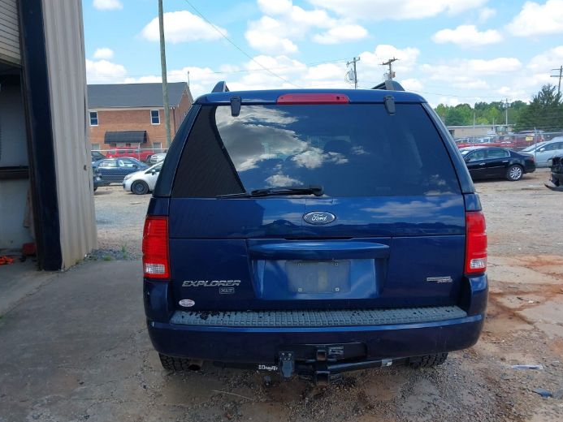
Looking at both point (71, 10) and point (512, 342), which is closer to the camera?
point (512, 342)

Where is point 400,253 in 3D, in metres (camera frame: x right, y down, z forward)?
(0.67, 0.24, 2.66)

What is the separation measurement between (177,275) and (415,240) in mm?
1346

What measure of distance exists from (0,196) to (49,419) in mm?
5787

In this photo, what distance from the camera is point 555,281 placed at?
19.4ft

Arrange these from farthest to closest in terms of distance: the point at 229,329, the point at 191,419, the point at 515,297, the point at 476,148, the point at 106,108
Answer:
the point at 106,108, the point at 476,148, the point at 515,297, the point at 191,419, the point at 229,329

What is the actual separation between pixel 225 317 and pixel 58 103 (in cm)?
517

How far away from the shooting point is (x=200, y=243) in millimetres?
2608

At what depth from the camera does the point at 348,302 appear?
2682 millimetres

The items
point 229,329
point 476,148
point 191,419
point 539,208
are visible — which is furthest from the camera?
point 476,148

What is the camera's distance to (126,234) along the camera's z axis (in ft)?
32.3

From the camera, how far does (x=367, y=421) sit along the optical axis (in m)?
3.01

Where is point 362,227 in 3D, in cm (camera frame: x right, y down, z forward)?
(45, 9, 263)

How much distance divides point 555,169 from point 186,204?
16.2 m

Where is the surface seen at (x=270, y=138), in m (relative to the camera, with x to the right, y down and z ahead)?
(-0.07, -0.43, 2.79)

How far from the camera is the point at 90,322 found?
468 centimetres

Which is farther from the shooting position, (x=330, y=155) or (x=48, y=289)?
(x=48, y=289)

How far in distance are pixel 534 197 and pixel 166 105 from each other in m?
16.7

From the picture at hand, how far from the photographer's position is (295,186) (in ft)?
8.76

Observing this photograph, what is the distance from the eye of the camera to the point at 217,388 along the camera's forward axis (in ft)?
11.3

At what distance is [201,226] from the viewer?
103 inches

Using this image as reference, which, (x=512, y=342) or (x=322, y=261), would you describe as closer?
(x=322, y=261)

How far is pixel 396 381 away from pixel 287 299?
1.40 m
